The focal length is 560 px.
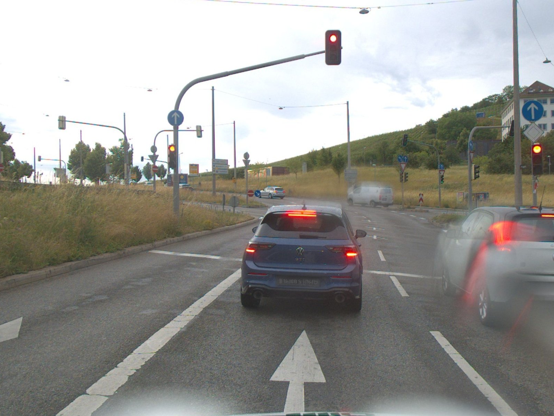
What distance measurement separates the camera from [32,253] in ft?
34.9

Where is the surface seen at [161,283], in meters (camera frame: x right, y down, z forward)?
(-2.07, 1.30, 10.17)

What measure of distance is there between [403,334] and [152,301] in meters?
3.94

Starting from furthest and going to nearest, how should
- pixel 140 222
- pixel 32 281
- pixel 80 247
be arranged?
1. pixel 140 222
2. pixel 80 247
3. pixel 32 281

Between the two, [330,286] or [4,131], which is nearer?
[330,286]

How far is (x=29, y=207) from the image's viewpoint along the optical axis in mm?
12775

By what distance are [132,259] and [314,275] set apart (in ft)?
24.6

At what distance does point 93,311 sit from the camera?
301 inches

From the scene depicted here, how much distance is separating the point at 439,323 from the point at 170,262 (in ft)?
24.6

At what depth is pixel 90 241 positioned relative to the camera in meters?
13.7

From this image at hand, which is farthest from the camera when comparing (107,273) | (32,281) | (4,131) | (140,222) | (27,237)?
(4,131)

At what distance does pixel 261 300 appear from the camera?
781cm

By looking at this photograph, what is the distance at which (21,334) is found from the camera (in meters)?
6.38

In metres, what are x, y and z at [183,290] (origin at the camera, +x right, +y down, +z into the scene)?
(-1.56, 1.32, 9.44)

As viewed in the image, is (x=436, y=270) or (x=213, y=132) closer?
(x=436, y=270)

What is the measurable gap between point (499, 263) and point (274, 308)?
301cm

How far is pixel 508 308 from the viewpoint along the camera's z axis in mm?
6813

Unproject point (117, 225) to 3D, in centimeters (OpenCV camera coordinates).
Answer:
(-414, 43, 1476)

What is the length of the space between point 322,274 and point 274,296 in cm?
71

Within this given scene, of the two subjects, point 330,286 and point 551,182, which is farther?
point 551,182

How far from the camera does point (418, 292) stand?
990cm

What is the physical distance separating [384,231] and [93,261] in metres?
16.5

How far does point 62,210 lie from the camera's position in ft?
44.0
